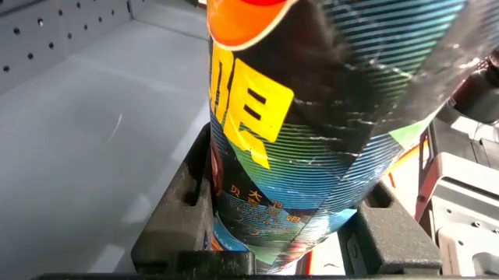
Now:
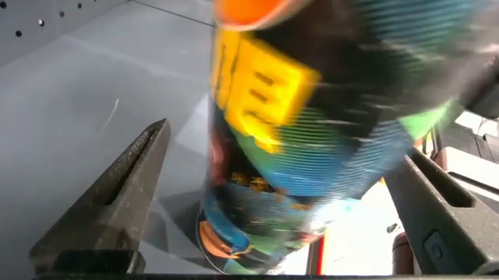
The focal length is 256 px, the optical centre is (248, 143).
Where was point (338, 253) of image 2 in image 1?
[326, 258]
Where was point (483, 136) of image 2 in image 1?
[480, 140]
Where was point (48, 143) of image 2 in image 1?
[57, 158]
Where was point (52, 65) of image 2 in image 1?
[60, 84]
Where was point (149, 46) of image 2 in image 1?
[150, 63]
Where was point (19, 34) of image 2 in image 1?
[30, 56]
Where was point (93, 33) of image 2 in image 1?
[98, 52]
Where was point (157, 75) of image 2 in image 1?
[157, 91]
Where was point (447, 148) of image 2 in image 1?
[442, 154]
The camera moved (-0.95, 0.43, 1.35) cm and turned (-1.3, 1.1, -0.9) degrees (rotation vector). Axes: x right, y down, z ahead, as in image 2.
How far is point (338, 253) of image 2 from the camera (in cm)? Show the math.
Same point in image 1: (326, 258)
Lens distortion: small
Without the rotation = (326, 258) rotated by (1.3, -1.1, 0.9) degrees = (318, 252)
Disparity in x = 318 - 338 = -20 px
Pixels from centre = 318 - 248 = 70 px
Depth = (focal length × move right - pixels from centre × move ahead) / disparity = (256 × (-0.95) - 70 × 1.35) / (-20) = (-243.2 - 94.5) / (-20) = -337.7 / (-20) = 16.9 cm
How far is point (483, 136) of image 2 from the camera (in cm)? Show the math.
Same point in image 1: (480, 140)
Lens distortion: small
Without the rotation = (480, 140) rotated by (1.3, -1.1, 0.9) degrees = (471, 138)
Disparity in x = 471 - 483 = -12 px
Pixels from centre = 471 - 248 = 223 px
Depth = (focal length × move right - pixels from centre × move ahead) / disparity = (256 × (-0.95) - 223 × 1.35) / (-12) = (-243.2 - 301.05) / (-12) = -544.25 / (-12) = 45.4 cm
